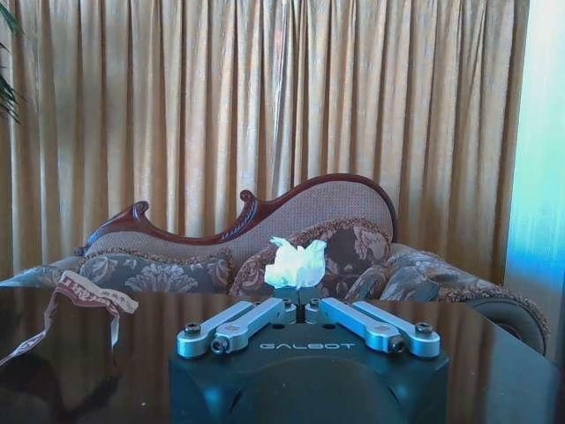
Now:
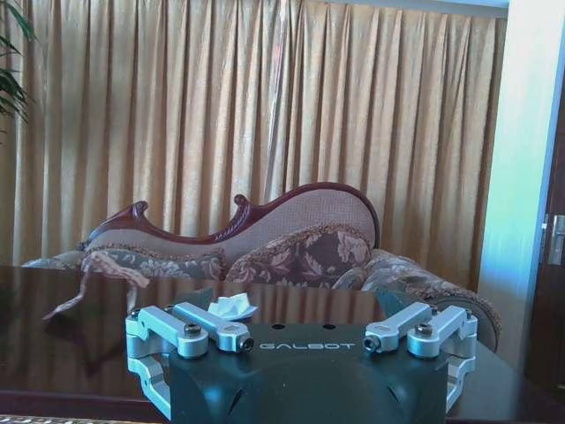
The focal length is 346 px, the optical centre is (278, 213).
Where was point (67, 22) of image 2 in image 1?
[56, 14]
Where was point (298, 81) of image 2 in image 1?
[303, 67]
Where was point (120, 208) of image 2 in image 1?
[121, 209]
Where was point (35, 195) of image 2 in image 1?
[33, 199]
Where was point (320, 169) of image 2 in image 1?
[329, 160]
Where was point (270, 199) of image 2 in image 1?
[278, 193]
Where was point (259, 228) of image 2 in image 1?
[268, 225]
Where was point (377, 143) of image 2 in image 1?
[389, 130]
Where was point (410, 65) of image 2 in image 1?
[423, 45]
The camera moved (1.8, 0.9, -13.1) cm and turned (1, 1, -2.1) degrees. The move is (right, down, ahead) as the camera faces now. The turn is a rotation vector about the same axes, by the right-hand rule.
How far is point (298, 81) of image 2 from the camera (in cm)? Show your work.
Match in image 1: (303, 67)
Lens distortion: small
With the camera's turn undone = (303, 67) rotated by (-1, -1, 2.1) degrees = (302, 75)
Parallax in y = 75 - 81 = -6 px, too small to triangulate
Depth by eye ≈ 245.6 cm
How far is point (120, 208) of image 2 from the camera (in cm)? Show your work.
Match in image 1: (121, 209)
Lens distortion: small
With the camera's turn undone = (121, 209) rotated by (-1, -1, 2.1) degrees = (114, 209)
Parallax in x = 114 - 120 = -6 px, too small to triangulate
Depth by eye ≈ 246.9 cm
